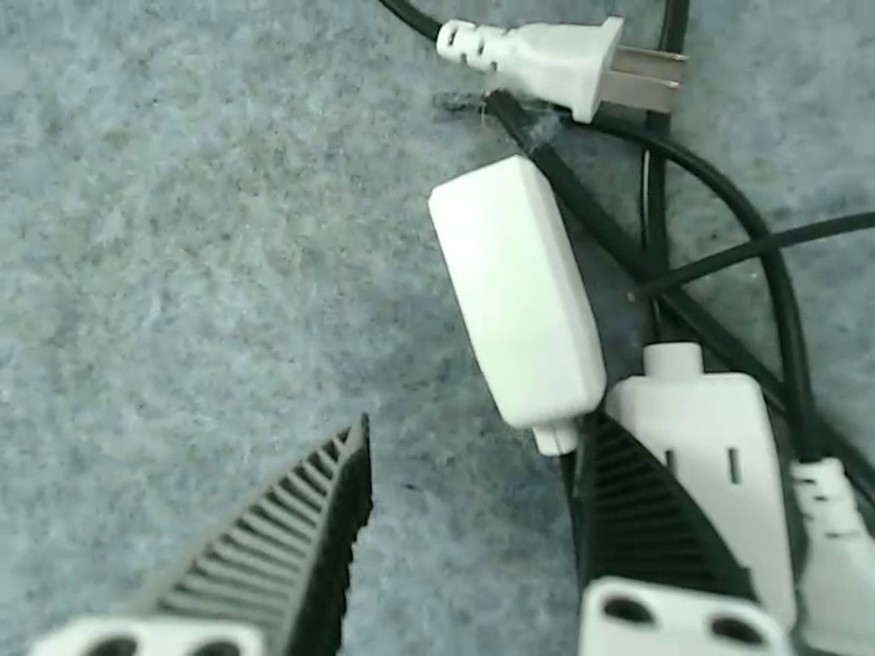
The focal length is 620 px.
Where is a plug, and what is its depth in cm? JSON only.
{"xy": [561, 62], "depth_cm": 12.6}
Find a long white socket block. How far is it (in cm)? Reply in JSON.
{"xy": [518, 308], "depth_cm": 11.3}
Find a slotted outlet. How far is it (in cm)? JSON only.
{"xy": [718, 453], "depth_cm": 12.0}
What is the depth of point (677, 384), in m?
0.124
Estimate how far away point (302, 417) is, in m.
0.144
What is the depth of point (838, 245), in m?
0.139
